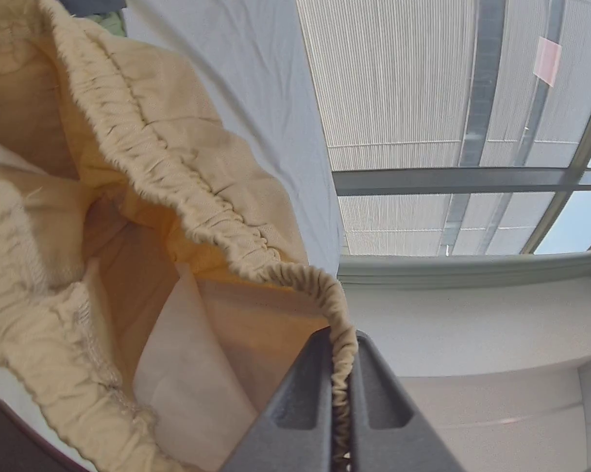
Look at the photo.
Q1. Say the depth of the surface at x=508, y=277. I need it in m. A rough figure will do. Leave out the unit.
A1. 1.73

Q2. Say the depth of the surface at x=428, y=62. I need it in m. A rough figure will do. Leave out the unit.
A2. 0.89

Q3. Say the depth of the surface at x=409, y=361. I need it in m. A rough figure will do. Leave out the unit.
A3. 1.80

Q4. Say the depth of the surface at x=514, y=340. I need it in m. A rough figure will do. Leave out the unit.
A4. 1.59

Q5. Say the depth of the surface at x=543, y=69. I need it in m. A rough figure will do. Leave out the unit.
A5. 0.69

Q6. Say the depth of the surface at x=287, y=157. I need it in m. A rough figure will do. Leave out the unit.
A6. 0.77

